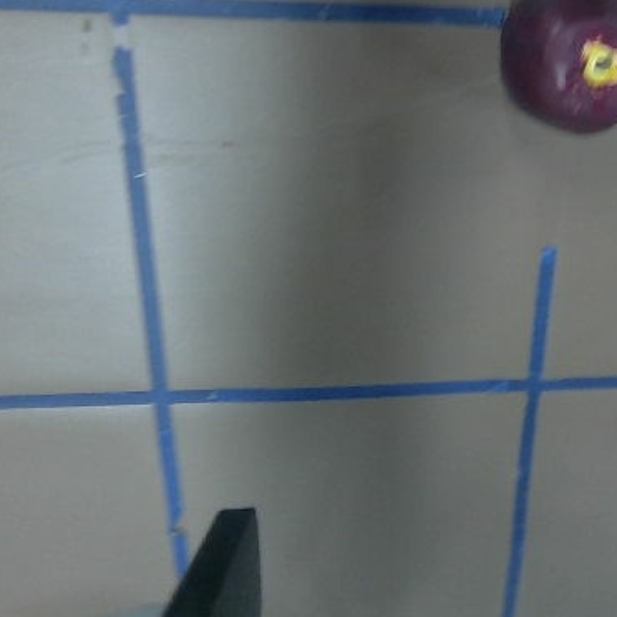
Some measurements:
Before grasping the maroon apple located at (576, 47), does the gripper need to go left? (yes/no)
no

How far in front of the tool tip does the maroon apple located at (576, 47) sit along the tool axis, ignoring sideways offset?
8.2 in

